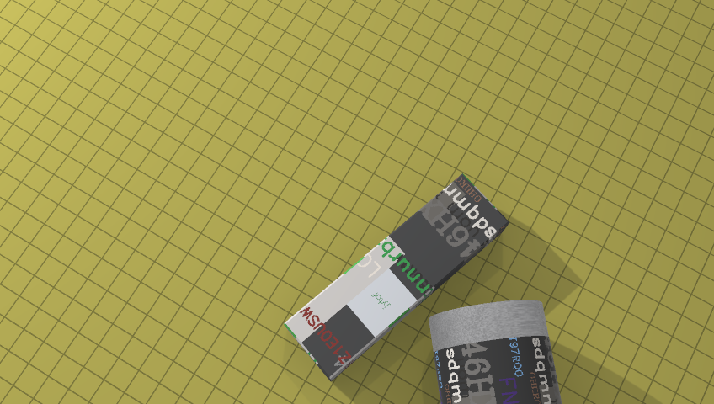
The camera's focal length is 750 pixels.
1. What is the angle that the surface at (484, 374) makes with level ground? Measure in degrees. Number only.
21
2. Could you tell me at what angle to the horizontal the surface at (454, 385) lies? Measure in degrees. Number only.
55
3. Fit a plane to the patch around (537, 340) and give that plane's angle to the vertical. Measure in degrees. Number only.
50
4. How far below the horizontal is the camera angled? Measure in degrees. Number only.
73
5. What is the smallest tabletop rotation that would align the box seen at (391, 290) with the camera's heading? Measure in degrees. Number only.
49
